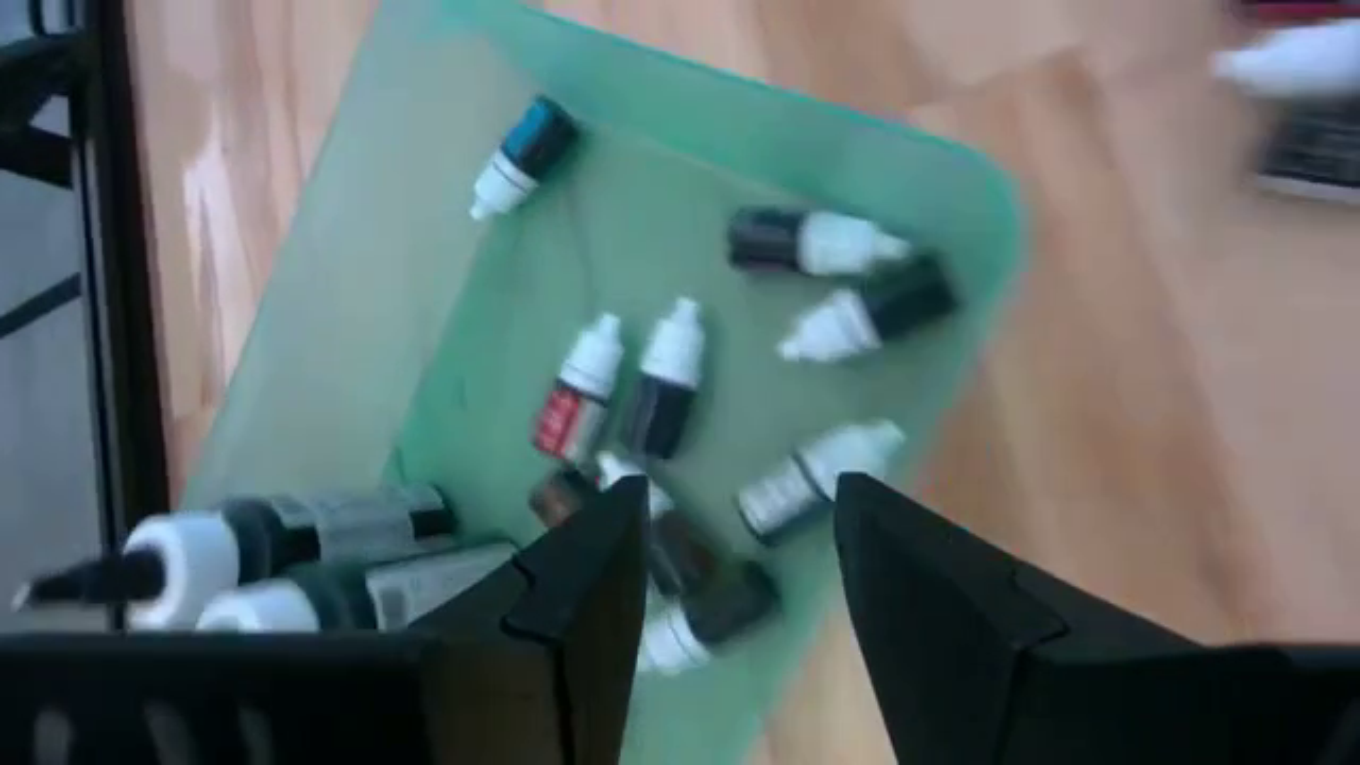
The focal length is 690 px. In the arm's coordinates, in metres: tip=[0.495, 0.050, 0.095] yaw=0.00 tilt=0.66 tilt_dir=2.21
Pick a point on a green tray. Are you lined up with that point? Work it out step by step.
Green tray: at (428, 309)
Where the gripper would land if lowered straight down: (864, 505)
Offset right in the image: about -0.155 m
Offset up in the image: about 0.073 m
Image right, in the arm's axes = (cos(yaw), sin(yaw)) = (cos(0.00), sin(0.00)) = (1.000, 0.000)
Image up, in the arm's axes = (-sin(yaw), cos(yaw)) = (0.000, 1.000)
Move = offset right * image right + offset up * image up = -0.155 * (1.000, 0.000) + 0.073 * (0.000, 1.000) = (-0.155, 0.073) m
Goal = tip + move = (0.495, 0.050) + (-0.155, 0.073) = (0.340, 0.123) m
Length of the move = sqrt((-0.155)^2 + 0.073^2) = 0.171 m
Lined up (within 0.02 m)? 0.171 >= 0.02, so no
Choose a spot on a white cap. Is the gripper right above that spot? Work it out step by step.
White cap: at (266, 606)
Where the gripper would land if lowered straight down: (864, 505)
Offset right in the image: about -0.122 m
Offset up in the image: about -0.023 m
Image right, in the arm's axes = (cos(yaw), sin(yaw)) = (cos(0.00), sin(0.00)) = (1.000, 0.000)
Image up, in the arm's axes = (-sin(yaw), cos(yaw)) = (0.000, 1.000)
Move = offset right * image right + offset up * image up = -0.122 * (1.000, 0.000) + (-0.023) * (0.000, 1.000) = (-0.122, -0.023) m
Goal = tip + move = (0.495, 0.050) + (-0.122, -0.023) = (0.373, 0.027) m
Length of the move = sqrt((-0.122)^2 + (-0.023)^2) = 0.124 m
Lined up (within 0.02 m)? 0.124 >= 0.02, so no
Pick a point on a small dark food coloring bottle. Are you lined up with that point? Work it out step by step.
Small dark food coloring bottle: at (540, 137)
Where the gripper would land if lowered straight down: (864, 505)
Offset right in the image: about -0.096 m
Offset up in the image: about 0.122 m
Image right, in the arm's axes = (cos(yaw), sin(yaw)) = (cos(0.00), sin(0.00)) = (1.000, 0.000)
Image up, in the arm's axes = (-sin(yaw), cos(yaw)) = (0.000, 1.000)
Move = offset right * image right + offset up * image up = -0.096 * (1.000, 0.000) + 0.122 * (0.000, 1.000) = (-0.096, 0.122) m
Goal = tip + move = (0.495, 0.050) + (-0.096, 0.122) = (0.399, 0.172) m
Length of the move = sqrt((-0.096)^2 + 0.122^2) = 0.155 m
Lined up (within 0.02 m)? 0.155 >= 0.02, so no
